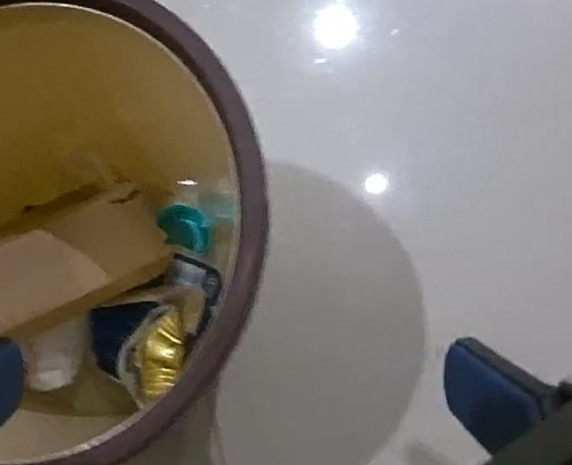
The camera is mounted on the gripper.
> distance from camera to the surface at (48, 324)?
38.2 cm
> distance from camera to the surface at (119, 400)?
47.3 cm
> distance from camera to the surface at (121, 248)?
40.5 cm
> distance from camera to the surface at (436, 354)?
52.0 cm
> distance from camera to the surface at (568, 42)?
58.9 cm
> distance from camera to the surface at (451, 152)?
55.9 cm
